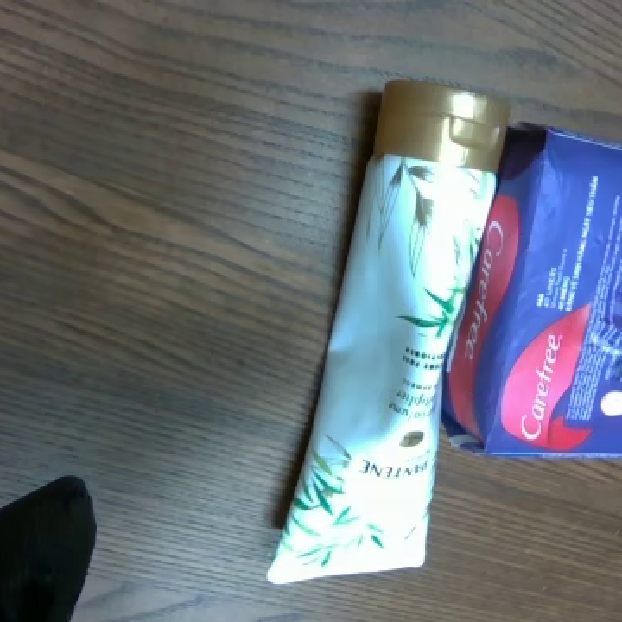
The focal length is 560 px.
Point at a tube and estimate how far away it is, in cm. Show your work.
Pixel: (360, 512)
Opposite edges: (344, 573), (460, 90)
Apparent size = √((460 - 344)² + (573 - 90)²) = 497 px
Real size ≈ 20.0 cm
Depth = focal length · real size / apparent size = 560 · 20.0 / 497 = 22.5 cm
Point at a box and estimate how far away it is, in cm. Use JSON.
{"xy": [596, 361], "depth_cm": 21.0}
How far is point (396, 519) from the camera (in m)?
0.233
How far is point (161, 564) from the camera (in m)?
0.247
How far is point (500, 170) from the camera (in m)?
0.203
